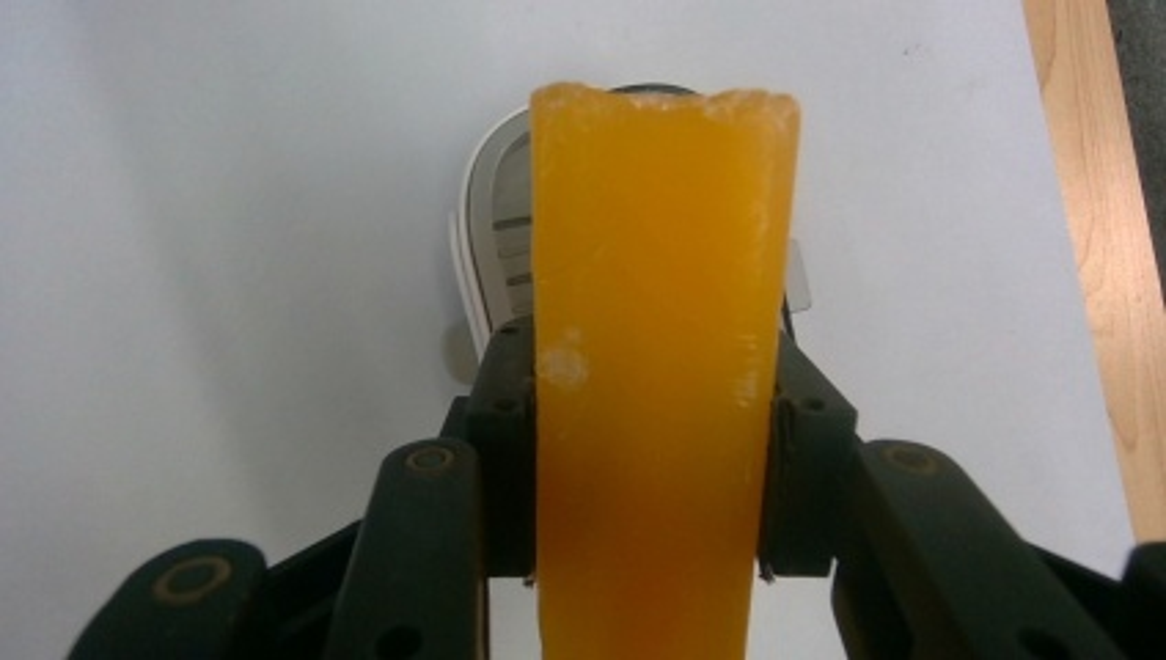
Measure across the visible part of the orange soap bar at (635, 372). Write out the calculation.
Actual size ~ 2.9 cm
Edge pixels: (537, 372), (774, 372)
Apparent size = 774 - 537 = 237 px
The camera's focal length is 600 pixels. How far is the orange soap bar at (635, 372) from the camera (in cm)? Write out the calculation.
Depth = focal length * actual size / apparent size = 600 * 2.9 / 237 = 7.3 cm
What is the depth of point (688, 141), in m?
0.067
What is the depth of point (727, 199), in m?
0.068
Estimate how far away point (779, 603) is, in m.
0.233
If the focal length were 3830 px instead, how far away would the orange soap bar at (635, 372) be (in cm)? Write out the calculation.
Depth = focal length * actual size / apparent size = 3830 * 2.9 / 237 = 46.9 cm
